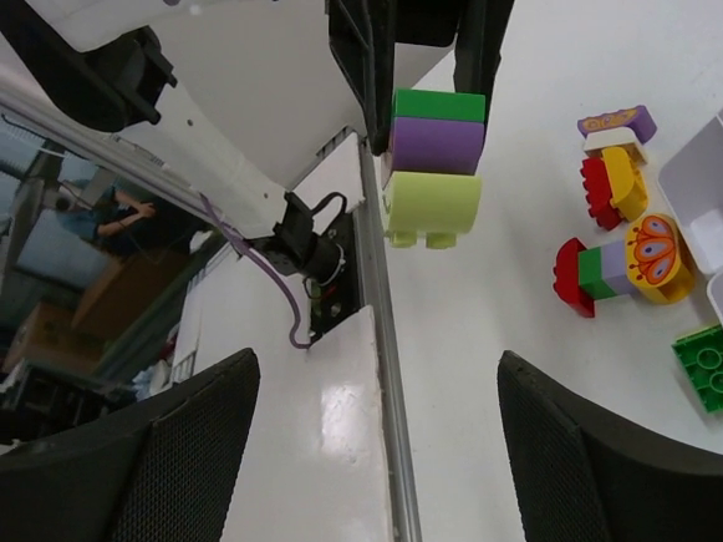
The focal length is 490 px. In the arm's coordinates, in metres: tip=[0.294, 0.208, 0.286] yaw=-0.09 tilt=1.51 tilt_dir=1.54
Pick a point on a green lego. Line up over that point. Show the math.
Green lego: at (706, 354)
Going straight down, the gripper lands at: (670, 506)
Gap right in the picture: about 0.056 m
Gap up in the picture: about 0.076 m
Picture right, in the arm's axes = (cos(yaw), sin(yaw)) = (cos(-0.09), sin(-0.09)) = (0.996, -0.090)
Picture up, in the arm's axes = (-sin(yaw), cos(yaw)) = (0.090, 0.996)
Move = gap right * picture right + gap up * picture up = 0.056 * (0.996, -0.090) + 0.076 * (0.090, 0.996) = (0.063, 0.071) m
Goal = tip + move = (0.294, 0.208) + (0.063, 0.071) = (0.357, 0.279) m
Distance to move = sqrt(0.063^2 + 0.071^2) = 0.095 m
Lined up before the move (within 0.02 m)? 0.095 >= 0.02, so no
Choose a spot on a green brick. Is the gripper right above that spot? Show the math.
Green brick: at (411, 102)
Going straight down, the gripper lands at: (670, 506)
Gap right in the picture: about 0.031 m (measured in the arm's xy plane; from this camera angle, the point appears left of the landing spot)
Gap up in the picture: about 0.082 m
Picture right, in the arm's axes = (cos(yaw), sin(yaw)) = (cos(-0.09), sin(-0.09)) = (0.996, -0.090)
Picture up, in the arm's axes = (-sin(yaw), cos(yaw)) = (0.090, 0.996)
Move = gap right * picture right + gap up * picture up = 0.031 * (0.996, -0.090) + 0.082 * (0.090, 0.996) = (0.038, 0.079) m
Goal = tip + move = (0.294, 0.208) + (0.038, 0.079) = (0.332, 0.287) m
Distance to move = sqrt(0.038^2 + 0.079^2) = 0.088 m
Lined up (within 0.02 m)? 0.088 >= 0.02, so no
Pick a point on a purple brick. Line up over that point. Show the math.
Purple brick: at (438, 146)
Going straight down, the gripper lands at: (670, 506)
Gap right in the picture: about 0.031 m (measured in the arm's xy plane; from this camera angle, the point appears left of the landing spot)
Gap up in the picture: about 0.073 m
Picture right, in the arm's axes = (cos(yaw), sin(yaw)) = (cos(-0.09), sin(-0.09)) = (0.996, -0.090)
Picture up, in the arm's axes = (-sin(yaw), cos(yaw)) = (0.090, 0.996)
Move = gap right * picture right + gap up * picture up = 0.031 * (0.996, -0.090) + 0.073 * (0.090, 0.996) = (0.037, 0.070) m
Goal = tip + move = (0.294, 0.208) + (0.037, 0.070) = (0.331, 0.278) m
Distance to move = sqrt(0.037^2 + 0.070^2) = 0.079 m
Lined up before the move (within 0.02 m)? 0.079 >= 0.02, so no
